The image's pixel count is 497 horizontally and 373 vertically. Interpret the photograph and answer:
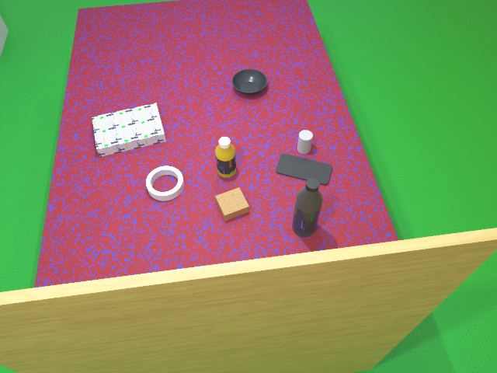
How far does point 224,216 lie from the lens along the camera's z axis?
110.8 centimetres

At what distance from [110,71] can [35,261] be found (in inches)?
33.03

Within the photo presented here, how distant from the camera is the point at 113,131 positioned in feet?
4.127

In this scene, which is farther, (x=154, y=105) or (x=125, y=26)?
(x=125, y=26)

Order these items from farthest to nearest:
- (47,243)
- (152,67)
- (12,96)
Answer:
(12,96) > (152,67) > (47,243)

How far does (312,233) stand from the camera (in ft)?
3.569

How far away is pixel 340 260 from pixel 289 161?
0.593 meters

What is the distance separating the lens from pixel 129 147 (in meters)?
1.251

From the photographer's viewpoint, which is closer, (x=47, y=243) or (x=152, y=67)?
(x=47, y=243)

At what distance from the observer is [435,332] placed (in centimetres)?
154.3

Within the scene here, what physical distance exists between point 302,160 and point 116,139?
1.794 feet

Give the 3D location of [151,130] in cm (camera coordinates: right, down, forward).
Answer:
(-28.9, -16.5, 125.9)

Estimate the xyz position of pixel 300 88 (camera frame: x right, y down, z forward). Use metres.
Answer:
(0.171, -0.323, 1.407)

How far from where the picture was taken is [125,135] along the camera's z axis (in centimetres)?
124.9

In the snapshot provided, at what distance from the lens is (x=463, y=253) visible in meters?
0.708

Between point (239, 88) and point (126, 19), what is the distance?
59.5 cm

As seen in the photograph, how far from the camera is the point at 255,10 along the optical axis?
166.4 centimetres

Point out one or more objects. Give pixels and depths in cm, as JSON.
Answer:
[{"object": "phone", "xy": [304, 169], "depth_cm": 120.6}, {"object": "bowl", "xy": [249, 81], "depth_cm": 142.2}]
